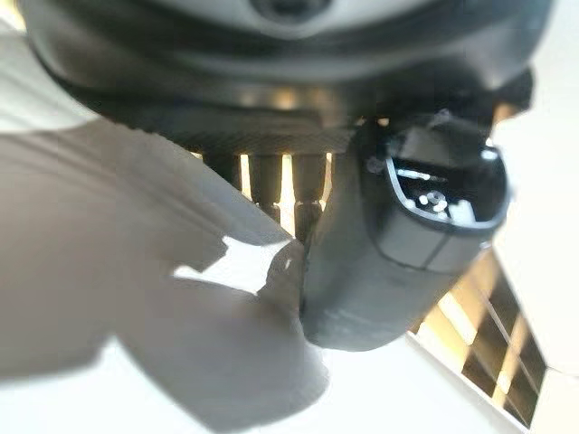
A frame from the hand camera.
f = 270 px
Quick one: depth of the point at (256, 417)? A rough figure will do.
roughly 9cm
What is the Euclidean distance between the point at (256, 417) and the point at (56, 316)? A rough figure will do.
roughly 6cm
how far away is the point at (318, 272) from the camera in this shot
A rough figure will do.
roughly 7cm
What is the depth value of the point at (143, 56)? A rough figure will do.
roughly 5cm
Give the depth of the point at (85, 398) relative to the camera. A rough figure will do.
roughly 7cm
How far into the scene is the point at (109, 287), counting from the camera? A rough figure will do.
roughly 8cm
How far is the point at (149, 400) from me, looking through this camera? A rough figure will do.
roughly 8cm
